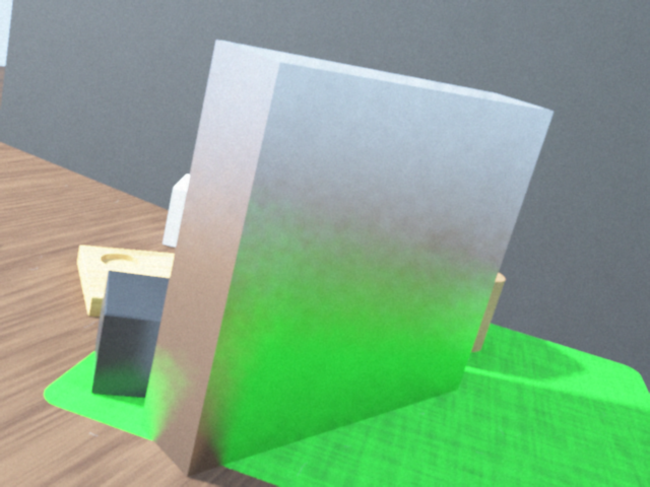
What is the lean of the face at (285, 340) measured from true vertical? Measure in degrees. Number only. 0
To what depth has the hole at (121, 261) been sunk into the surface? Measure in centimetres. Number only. 0.4
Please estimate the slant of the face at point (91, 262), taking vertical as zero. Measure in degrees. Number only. 90
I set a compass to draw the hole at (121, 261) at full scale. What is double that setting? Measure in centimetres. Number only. 2.9
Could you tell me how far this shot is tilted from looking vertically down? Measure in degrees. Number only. 73
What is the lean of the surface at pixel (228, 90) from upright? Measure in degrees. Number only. 0
